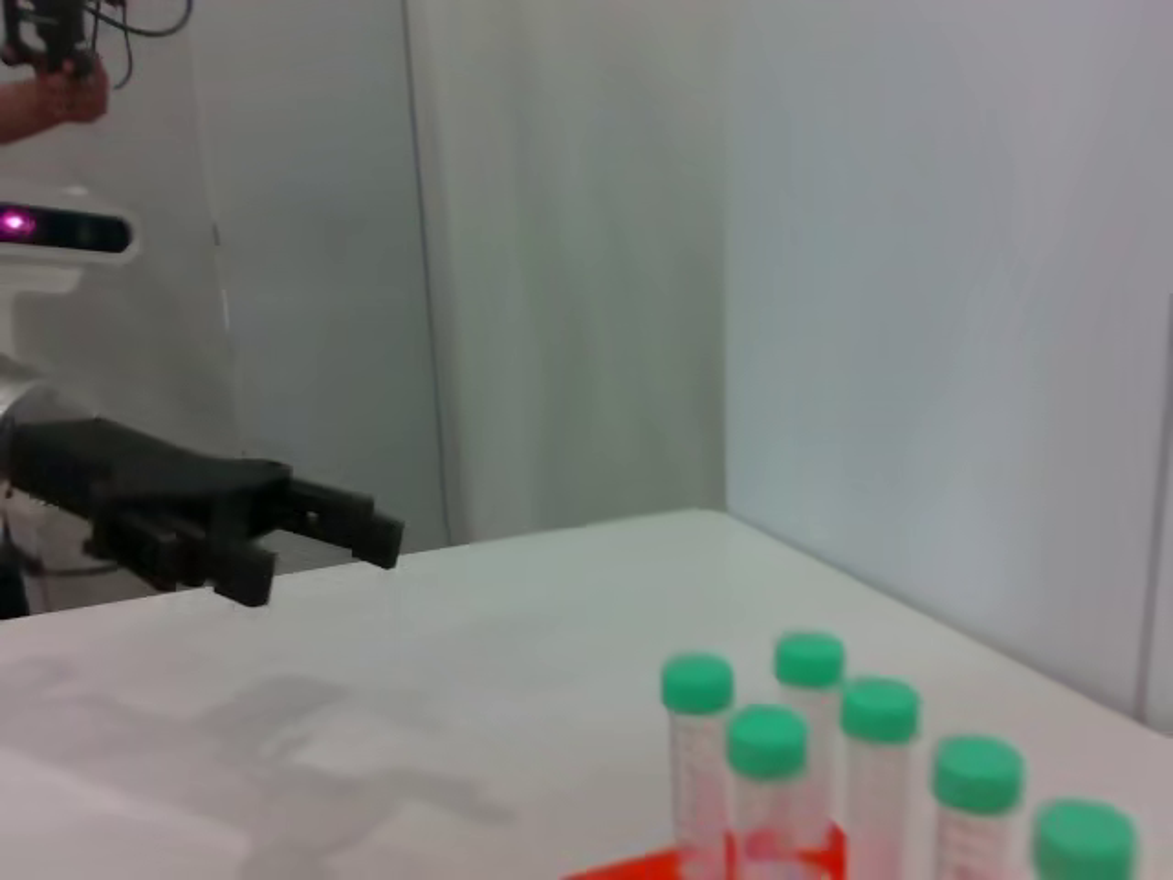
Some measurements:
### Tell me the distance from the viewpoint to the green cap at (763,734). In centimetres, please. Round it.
31 cm

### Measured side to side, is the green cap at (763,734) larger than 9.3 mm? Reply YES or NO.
YES

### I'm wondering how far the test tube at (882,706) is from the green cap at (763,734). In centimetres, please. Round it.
4 cm

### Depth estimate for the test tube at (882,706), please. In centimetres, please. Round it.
32 cm

